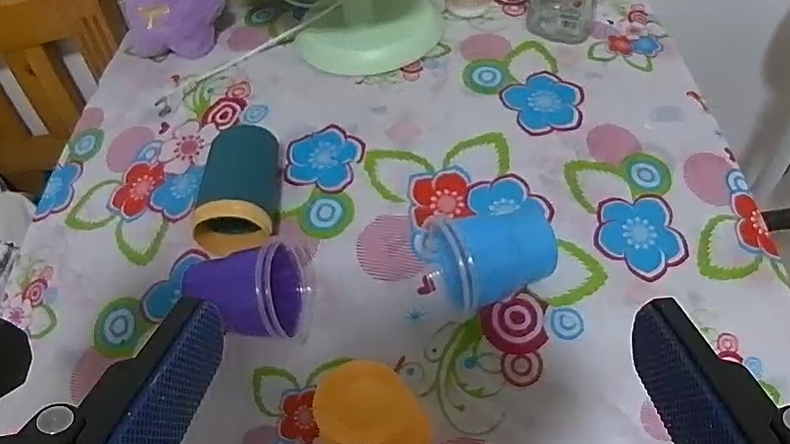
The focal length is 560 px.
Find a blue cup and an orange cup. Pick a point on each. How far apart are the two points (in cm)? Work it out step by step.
Blue cup: at (483, 261), depth: about 35.5 cm
Orange cup: at (373, 423), depth: about 27.0 cm
Gap in the image plane: about 9.8 cm
Depth gap = 35.5 - 27.0 = 8.5 cm
Distance = sqrt(gap in the image plane^2 + depth gap^2) = sqrt(9.8^2 + 8.5^2) = 13.0 cm
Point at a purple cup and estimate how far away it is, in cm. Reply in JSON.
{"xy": [262, 289], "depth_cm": 34.5}
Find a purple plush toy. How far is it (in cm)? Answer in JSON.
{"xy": [173, 1], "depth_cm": 58.9}
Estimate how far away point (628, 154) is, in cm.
49.3
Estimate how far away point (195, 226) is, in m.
0.416
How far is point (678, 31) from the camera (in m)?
0.776
